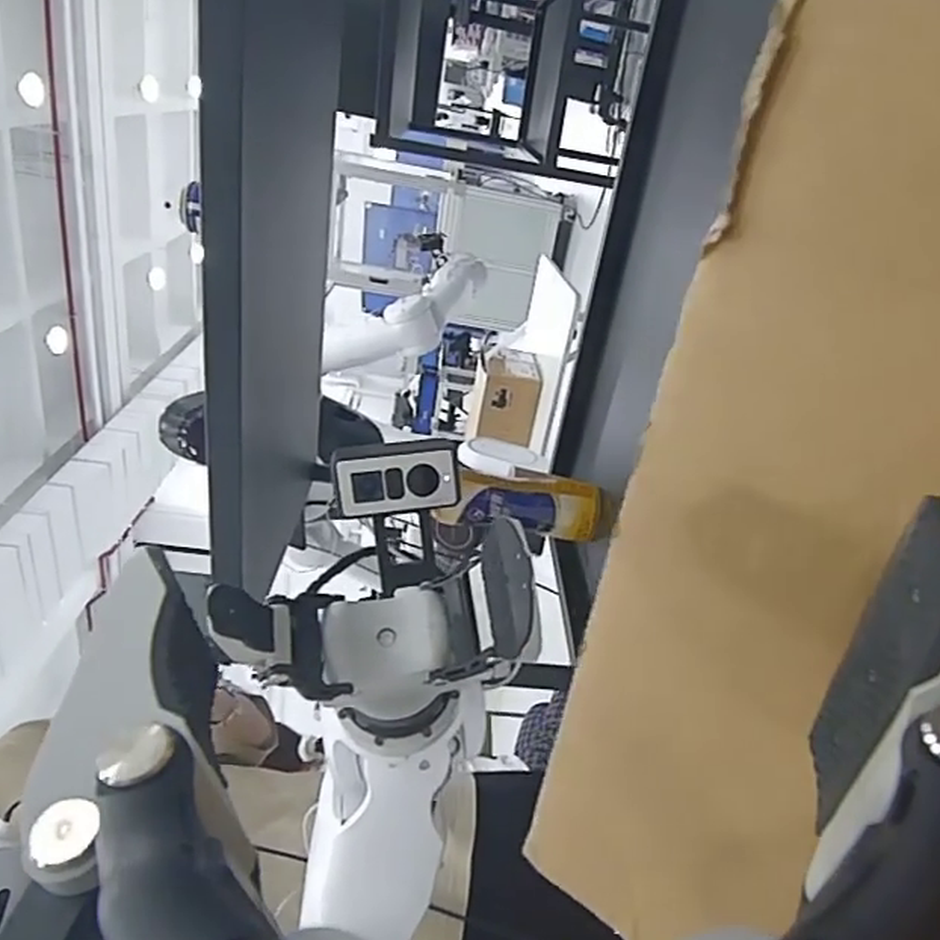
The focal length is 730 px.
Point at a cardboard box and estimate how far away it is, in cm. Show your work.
Pixel: (505, 393)
Endpoints: (498, 439), (512, 353)
Span in pixels = √((512 − 498)² + (439 − 353)²) = 87 px
True span ≈ 21.4 cm
Depth = focal length × true span / span in pixels = 730 × 21.4 / 87 = 179.6 cm
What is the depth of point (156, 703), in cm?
8.8
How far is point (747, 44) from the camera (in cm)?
46.9
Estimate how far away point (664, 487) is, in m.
0.15
